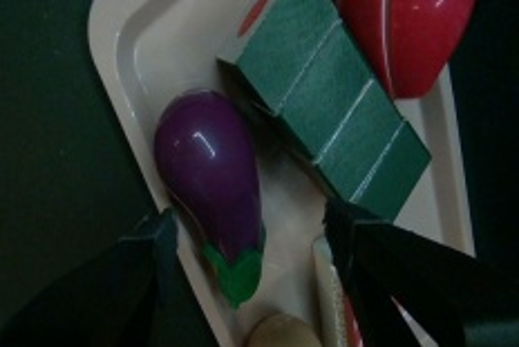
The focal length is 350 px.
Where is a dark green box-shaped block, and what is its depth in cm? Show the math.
Location: (327, 95)
Edges: (267, 16), (413, 185)
Span in pixels = √((413 - 267)² + (185 - 16)²) = 223 px
True span ≈ 8.5 cm
Distance = focal length · true span / span in pixels = 350 · 8.5 / 223 = 13.3 cm
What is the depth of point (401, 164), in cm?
15.2
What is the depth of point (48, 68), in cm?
15.0
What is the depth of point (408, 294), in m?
0.09
